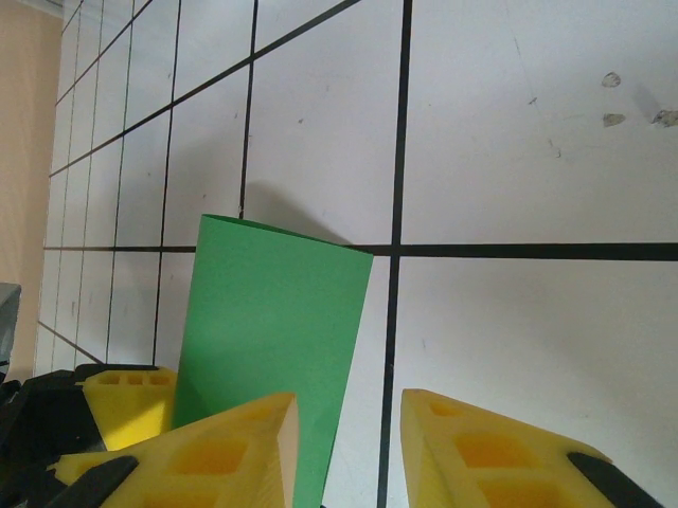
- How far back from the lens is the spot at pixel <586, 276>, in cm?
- 10.1cm.
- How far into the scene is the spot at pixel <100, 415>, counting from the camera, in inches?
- 7.9in.
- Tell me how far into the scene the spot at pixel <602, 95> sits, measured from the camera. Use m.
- 0.101m.
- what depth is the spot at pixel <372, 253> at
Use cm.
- 15.1cm.
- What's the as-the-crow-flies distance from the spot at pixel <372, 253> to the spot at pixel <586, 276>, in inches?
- 2.7in.
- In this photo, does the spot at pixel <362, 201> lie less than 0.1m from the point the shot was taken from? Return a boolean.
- False
